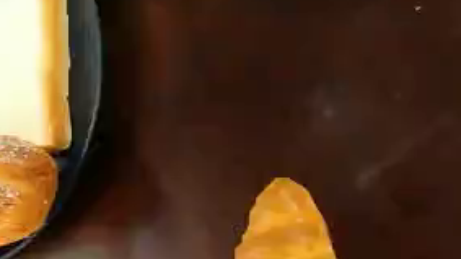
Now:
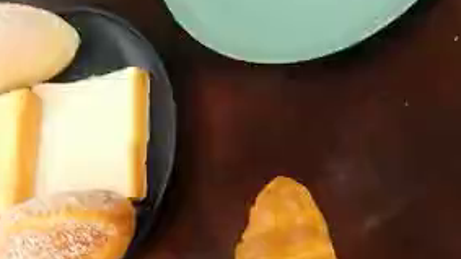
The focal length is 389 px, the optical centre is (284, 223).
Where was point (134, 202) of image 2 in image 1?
[52, 152]
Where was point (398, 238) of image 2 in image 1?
[402, 193]
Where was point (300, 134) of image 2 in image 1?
[270, 53]
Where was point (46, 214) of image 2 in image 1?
out of view
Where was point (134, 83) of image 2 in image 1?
out of view
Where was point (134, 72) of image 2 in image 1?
out of view
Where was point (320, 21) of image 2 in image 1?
out of view
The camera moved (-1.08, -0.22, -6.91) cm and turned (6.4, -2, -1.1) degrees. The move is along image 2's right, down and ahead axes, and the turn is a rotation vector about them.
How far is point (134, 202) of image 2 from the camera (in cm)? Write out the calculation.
In image 1: (52, 152)
Lens distortion: small
Corrected for the turn = (52, 152) rotated by (-6.4, 2, 1.1) degrees = (74, 193)
Shift in x = 74 - 134 = -60 px
Pixels from centre = 74 - 284 = -210 px
Depth = (focal length · move right - pixels from centre · move ahead) / shift = (389 · (-1.08) - (-210) · (-6.91)) / (-60) = (-420.12 - 1451.1) / (-60) = -1871.22 / (-60) = 31.2 cm
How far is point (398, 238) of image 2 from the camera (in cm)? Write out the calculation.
In image 1: (402, 193)
Lens distortion: small
Corrected for the turn = (402, 193) rotated by (-6.4, 2, 1.1) degrees = (417, 239)
Shift in x = 417 - 398 = 19 px
Pixels from centre = 417 - 284 = 133 px
Depth = (focal length · move right - pixels from centre · move ahead) / shift = (389 · (-1.08) - 133 · (-6.91)) / 19 = (-420.12 - (-919.03)) / 19 = 498.91 / 19 = 26.3 cm
